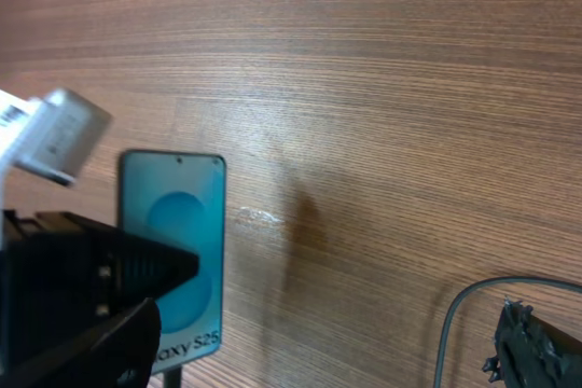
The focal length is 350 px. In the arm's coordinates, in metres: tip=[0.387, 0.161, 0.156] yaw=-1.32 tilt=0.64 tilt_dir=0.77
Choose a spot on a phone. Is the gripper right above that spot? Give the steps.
Phone: at (172, 182)
Spot straight below the gripper: (409, 268)
Error right in the image ≈ -0.132 m
Error up in the image ≈ 0.054 m
Image right, in the arm's axes = (cos(yaw), sin(yaw)) = (cos(-1.32), sin(-1.32)) = (0.248, -0.969)
Image up, in the arm's axes = (-sin(yaw), cos(yaw)) = (0.969, 0.248)
Move = error right × image right + error up × image up = -0.132 × (0.248, -0.969) + 0.054 × (0.969, 0.248) = (0.020, 0.141) m
New position = tip + move = (0.387, 0.161) + (0.020, 0.141) = (0.407, 0.302) m
Length of the move = √(0.020² + 0.141²) = 0.142 m
Lined up (within 0.02 m)? 0.142 ≥ 0.02, so no
